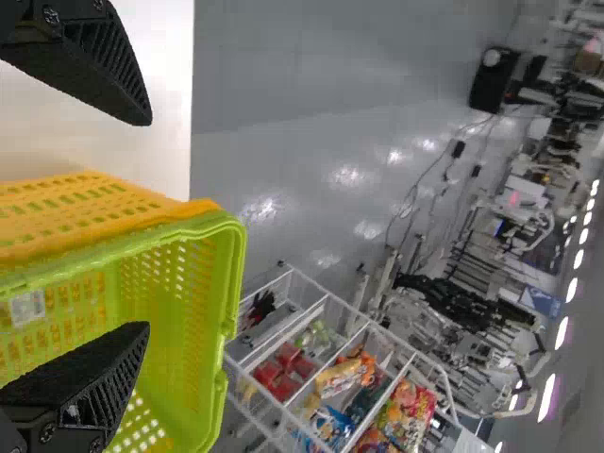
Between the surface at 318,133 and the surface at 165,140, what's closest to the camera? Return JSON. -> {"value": "surface at 165,140"}
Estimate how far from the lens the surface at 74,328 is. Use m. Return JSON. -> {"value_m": 0.47}
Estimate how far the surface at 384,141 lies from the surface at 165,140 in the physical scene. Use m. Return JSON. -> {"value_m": 2.42}
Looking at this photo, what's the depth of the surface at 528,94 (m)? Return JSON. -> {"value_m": 3.64}
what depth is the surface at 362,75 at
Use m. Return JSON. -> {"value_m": 2.10}
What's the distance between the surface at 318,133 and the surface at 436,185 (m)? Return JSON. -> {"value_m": 2.78}
